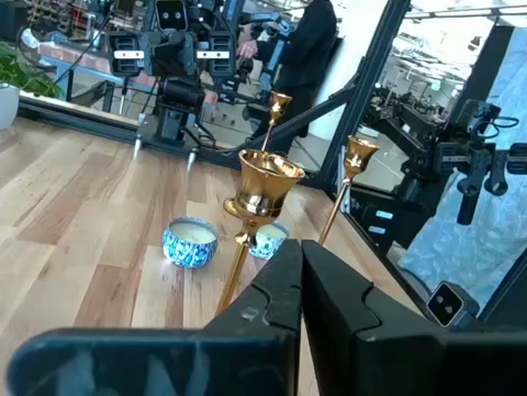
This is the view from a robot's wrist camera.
To grasp the blue-and-white patterned ceramic bowl at [188, 252], the gripper must open about 5.9cm.
In terms of distance to the camera, between the candlestick at [360, 152] and the blue-and-white patterned ceramic bowl at [188, 252] the larger belongs to the blue-and-white patterned ceramic bowl.
